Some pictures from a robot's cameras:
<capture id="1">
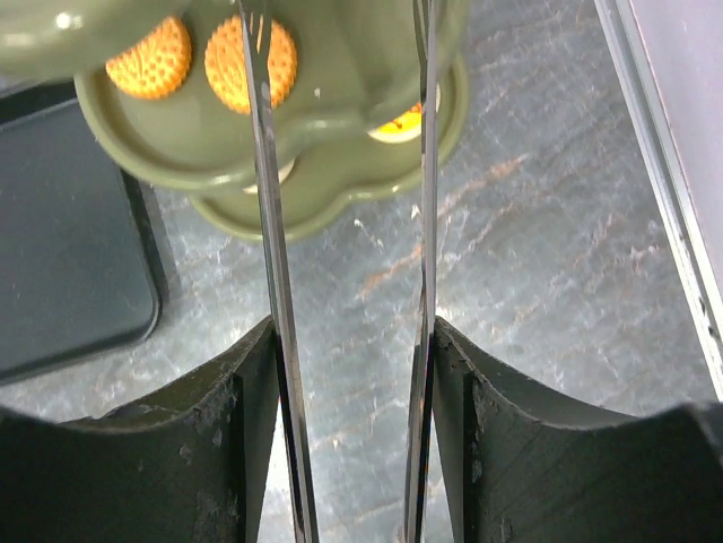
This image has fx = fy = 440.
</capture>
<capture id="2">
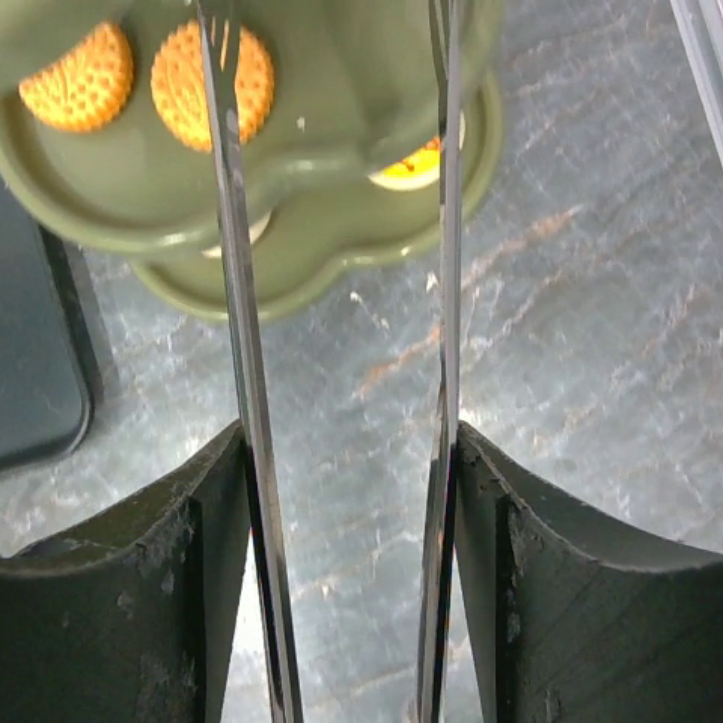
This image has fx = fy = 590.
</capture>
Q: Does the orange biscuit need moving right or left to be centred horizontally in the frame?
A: right
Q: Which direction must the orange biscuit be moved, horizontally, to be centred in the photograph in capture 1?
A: right
